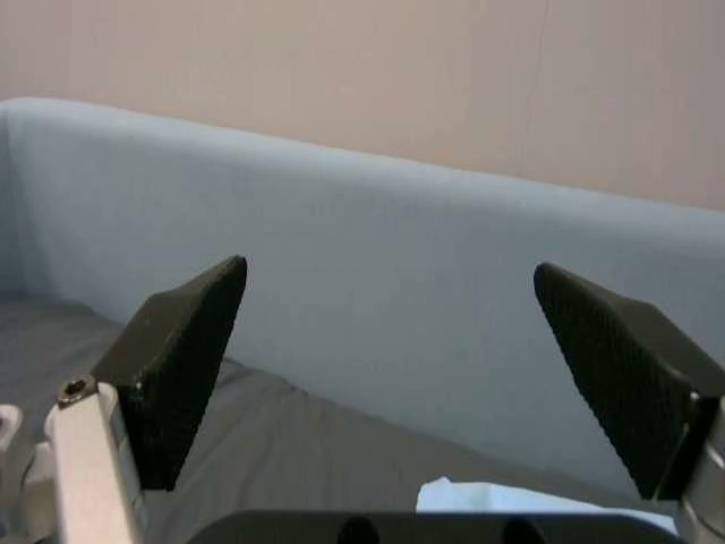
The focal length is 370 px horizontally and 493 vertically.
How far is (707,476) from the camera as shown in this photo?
7.3cm

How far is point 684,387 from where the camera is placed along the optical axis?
73mm

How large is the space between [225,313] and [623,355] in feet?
0.35

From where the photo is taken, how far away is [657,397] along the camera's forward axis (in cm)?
7.9

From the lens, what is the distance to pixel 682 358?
78 mm

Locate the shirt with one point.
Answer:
[476, 496]

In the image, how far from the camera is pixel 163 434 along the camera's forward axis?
0.08 meters

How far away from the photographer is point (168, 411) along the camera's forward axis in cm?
8.1

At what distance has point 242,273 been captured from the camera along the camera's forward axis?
12.3cm

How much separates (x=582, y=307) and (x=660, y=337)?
0.02 metres

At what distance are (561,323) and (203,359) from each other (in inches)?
4.07

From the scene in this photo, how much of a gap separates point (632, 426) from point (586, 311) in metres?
0.02

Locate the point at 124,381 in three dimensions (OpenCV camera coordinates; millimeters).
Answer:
(-48, 16, 74)

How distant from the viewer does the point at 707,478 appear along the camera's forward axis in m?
0.07

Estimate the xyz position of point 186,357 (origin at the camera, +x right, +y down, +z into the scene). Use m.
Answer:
(-0.042, 0.015, 0.088)
